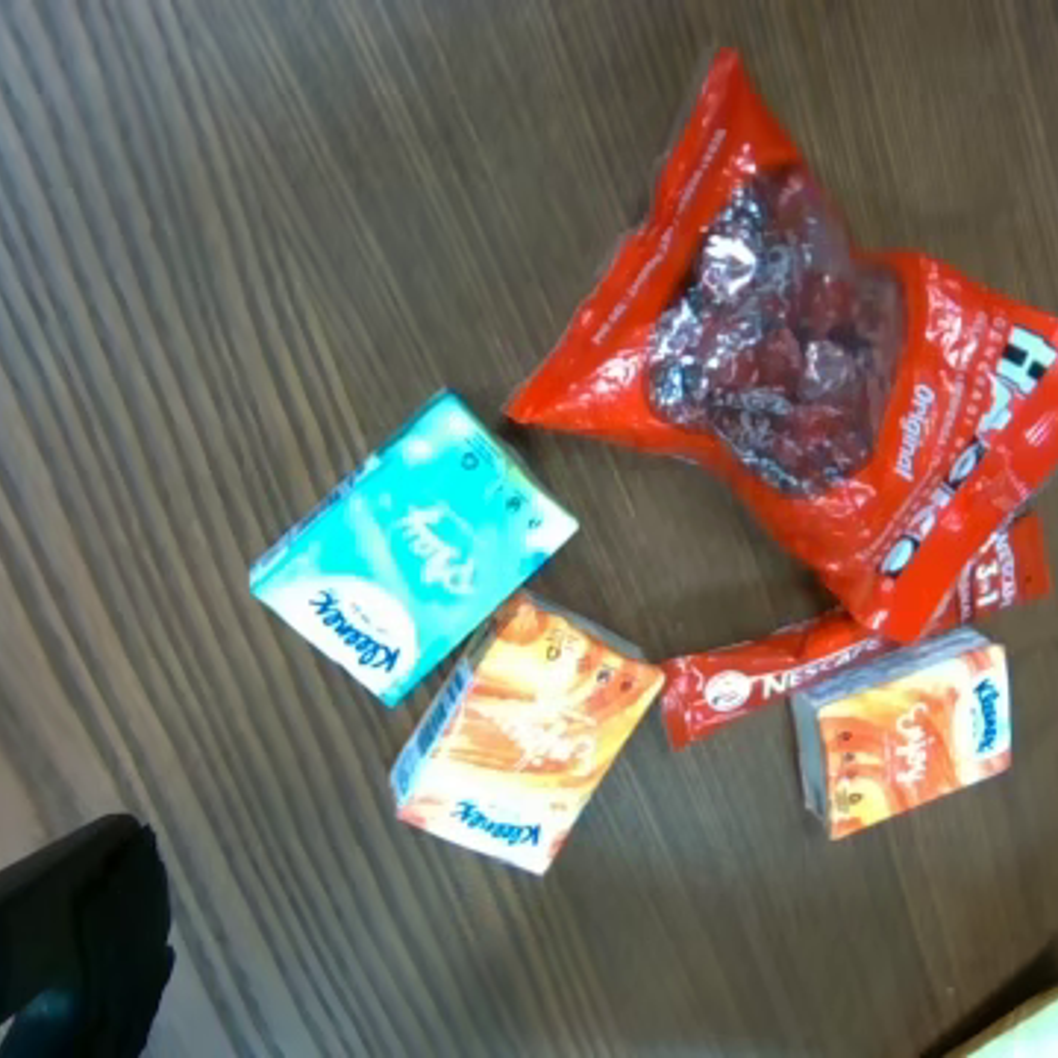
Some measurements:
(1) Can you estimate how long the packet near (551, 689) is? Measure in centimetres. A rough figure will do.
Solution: About 8 centimetres.
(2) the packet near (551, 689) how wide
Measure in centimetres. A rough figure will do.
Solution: About 5 centimetres.
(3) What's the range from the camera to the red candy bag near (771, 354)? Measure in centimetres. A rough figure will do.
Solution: About 26 centimetres.
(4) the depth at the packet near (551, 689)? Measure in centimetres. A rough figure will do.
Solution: About 28 centimetres.
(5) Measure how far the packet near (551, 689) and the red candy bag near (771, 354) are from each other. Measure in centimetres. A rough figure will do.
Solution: About 11 centimetres.
